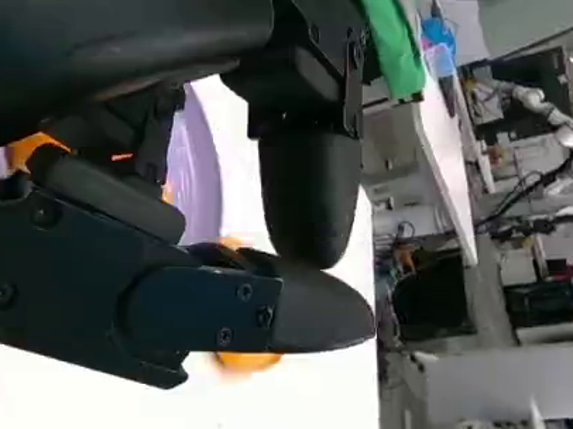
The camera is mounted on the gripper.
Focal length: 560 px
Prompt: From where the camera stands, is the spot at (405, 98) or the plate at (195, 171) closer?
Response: the plate at (195, 171)

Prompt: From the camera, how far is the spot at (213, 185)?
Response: 44.1 centimeters

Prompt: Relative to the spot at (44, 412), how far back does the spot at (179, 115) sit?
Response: 14.3 centimeters

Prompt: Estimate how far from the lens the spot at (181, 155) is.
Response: 42.3 centimeters

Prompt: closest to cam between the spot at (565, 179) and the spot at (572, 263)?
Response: the spot at (565, 179)

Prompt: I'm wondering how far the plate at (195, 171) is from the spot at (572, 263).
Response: 487.5 centimeters

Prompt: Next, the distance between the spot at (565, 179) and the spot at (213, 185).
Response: 218.3 centimeters

